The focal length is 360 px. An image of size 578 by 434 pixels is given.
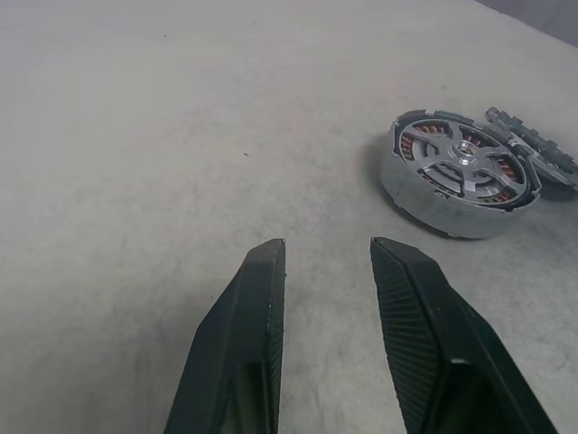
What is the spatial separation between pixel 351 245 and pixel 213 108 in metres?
0.128

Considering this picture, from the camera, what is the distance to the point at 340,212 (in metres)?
0.187

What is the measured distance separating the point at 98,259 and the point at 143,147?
73 millimetres

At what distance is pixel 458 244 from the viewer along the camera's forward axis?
191 mm

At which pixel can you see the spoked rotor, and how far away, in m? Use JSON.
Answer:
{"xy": [462, 165], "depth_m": 0.193}

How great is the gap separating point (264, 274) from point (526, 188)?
0.574 ft

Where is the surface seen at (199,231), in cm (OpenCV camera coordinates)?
(-4.1, 0.6, 16.2)

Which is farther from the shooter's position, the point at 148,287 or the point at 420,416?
the point at 148,287

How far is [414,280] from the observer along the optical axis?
73mm

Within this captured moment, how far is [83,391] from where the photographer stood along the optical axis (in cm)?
11.2

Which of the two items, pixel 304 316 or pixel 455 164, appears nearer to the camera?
pixel 304 316

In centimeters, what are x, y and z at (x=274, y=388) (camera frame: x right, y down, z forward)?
(-0.3, 3.2, 6.7)

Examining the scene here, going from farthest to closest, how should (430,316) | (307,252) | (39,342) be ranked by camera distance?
(307,252), (39,342), (430,316)

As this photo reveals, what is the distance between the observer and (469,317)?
0.066 m

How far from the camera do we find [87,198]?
0.162 meters

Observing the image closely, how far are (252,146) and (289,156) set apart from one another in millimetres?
22

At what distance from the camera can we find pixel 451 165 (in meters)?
0.191

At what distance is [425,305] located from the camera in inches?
2.66

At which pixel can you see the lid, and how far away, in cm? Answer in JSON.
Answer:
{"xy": [535, 150], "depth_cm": 22.8}
